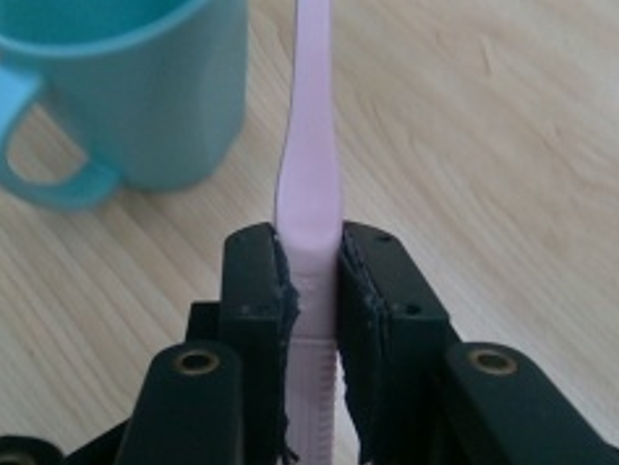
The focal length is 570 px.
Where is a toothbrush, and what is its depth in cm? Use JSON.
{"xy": [309, 171], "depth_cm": 9.8}
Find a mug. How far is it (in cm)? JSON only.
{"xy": [108, 53], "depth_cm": 15.0}
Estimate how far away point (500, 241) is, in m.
0.227
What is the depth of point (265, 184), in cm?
24.3
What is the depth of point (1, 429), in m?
0.212
